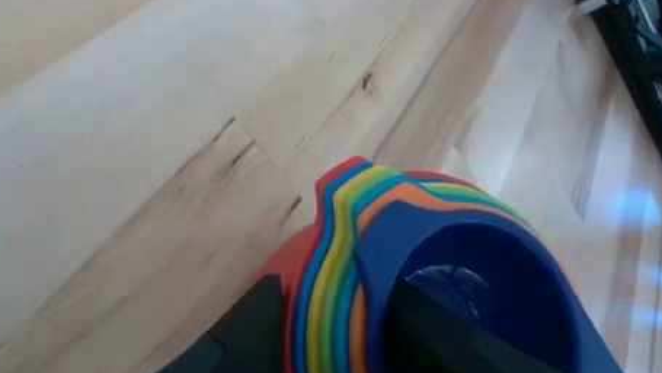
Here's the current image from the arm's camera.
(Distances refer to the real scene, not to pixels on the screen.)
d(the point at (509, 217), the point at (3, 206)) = 124 millimeters.
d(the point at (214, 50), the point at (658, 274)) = 440 millimeters.
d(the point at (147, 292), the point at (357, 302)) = 71 millimeters.
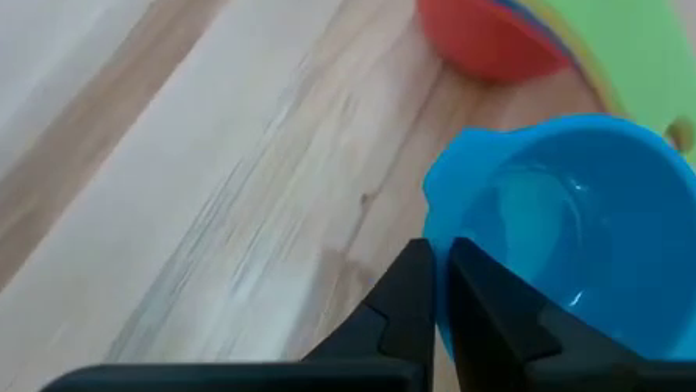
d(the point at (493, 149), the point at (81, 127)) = 169 millimeters.
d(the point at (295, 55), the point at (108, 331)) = 128 millimeters.
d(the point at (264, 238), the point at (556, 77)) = 142 millimeters.
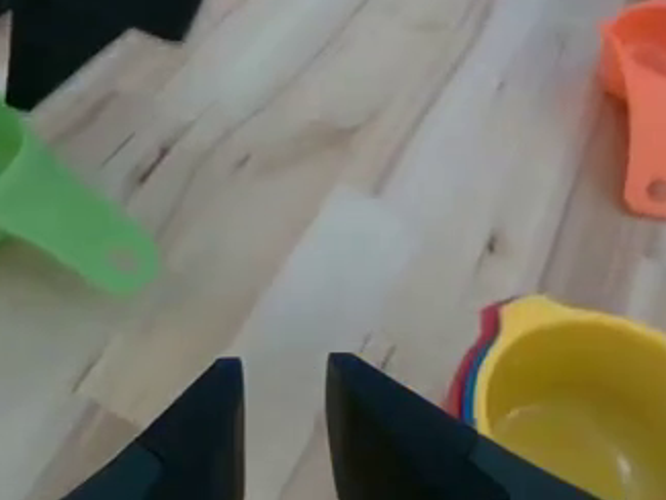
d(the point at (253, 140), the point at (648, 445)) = 210 millimeters.
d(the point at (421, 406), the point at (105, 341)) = 189 millimeters.
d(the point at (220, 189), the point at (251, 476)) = 136 millimeters.
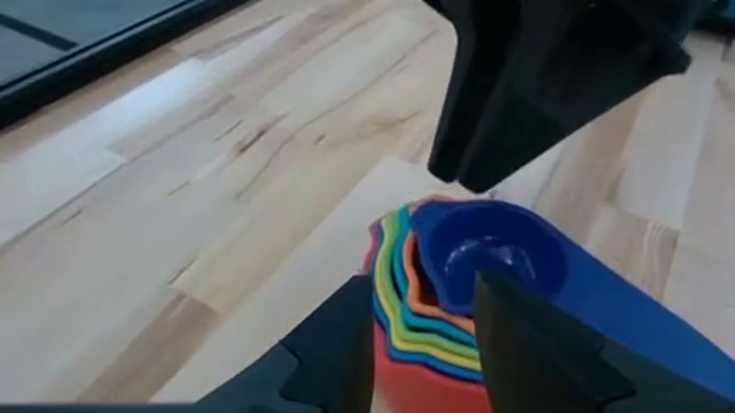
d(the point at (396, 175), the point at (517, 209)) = 133 millimeters.
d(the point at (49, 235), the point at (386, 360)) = 213 millimeters.
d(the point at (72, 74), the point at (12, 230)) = 149 millimeters.
